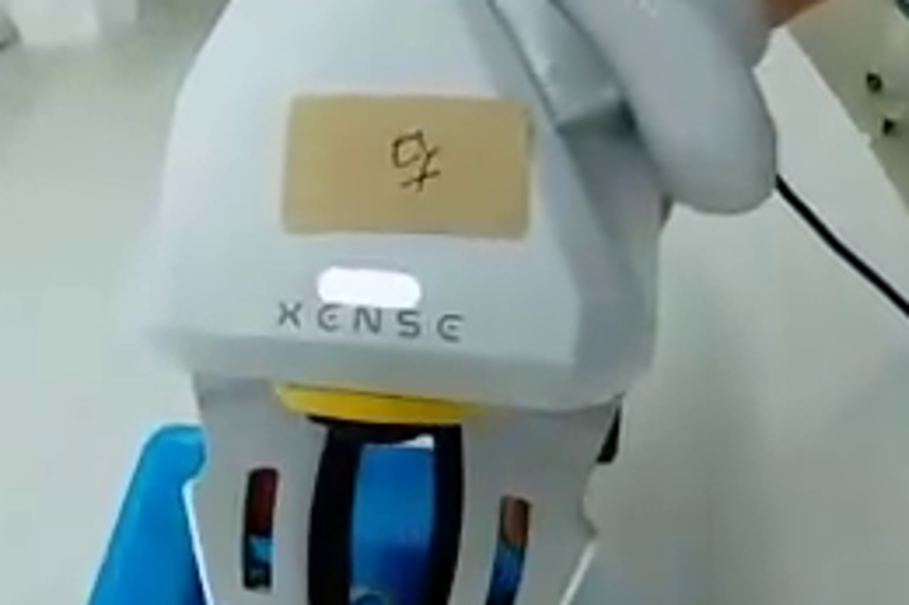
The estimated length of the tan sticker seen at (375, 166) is 1 inch.
